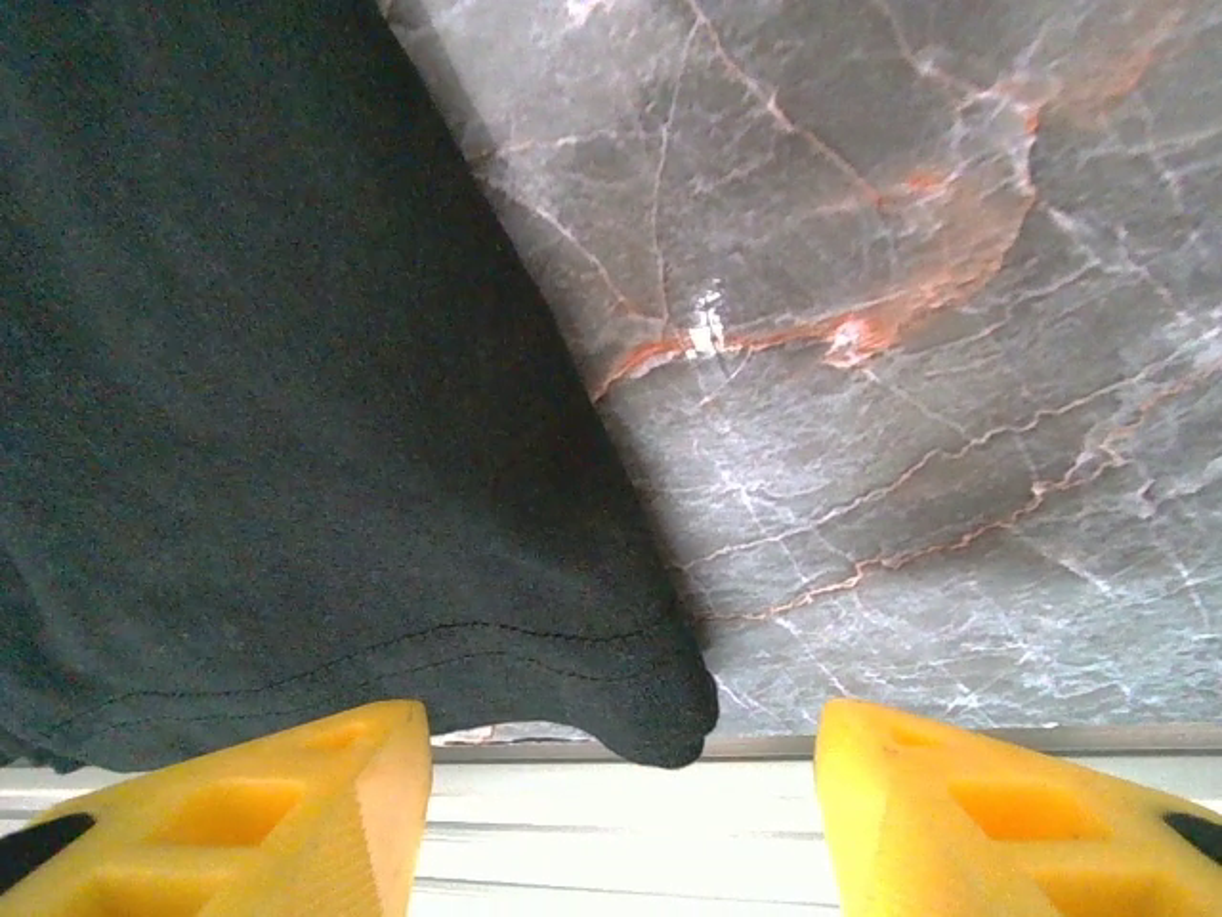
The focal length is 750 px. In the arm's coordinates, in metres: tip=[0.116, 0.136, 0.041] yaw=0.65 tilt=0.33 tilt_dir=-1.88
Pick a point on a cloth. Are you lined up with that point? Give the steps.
Cloth: at (316, 482)
Where the gripper would land: (664, 594)
Error right in the image ≈ -0.053 m
Error up in the image ≈ 0.015 m
Image right, in the arm's axes = (cos(yaw), sin(yaw)) = (cos(0.65), sin(0.65)) = (0.796, 0.605)
Image up, in the arm's axes = (-sin(yaw), cos(yaw)) = (-0.605, 0.796)
Move = error right · image right + error up · image up = -0.053 · (0.796, 0.605) + 0.015 · (-0.605, 0.796) = (-0.051, -0.020) m
Goal = tip + move = (0.116, 0.136) + (-0.051, -0.020) = (0.065, 0.116) m
Distance to move = √((-0.051)² + (-0.020)²) = 0.055 m
Lined up (within 0.02 m)? 0.055 ≥ 0.02, so no
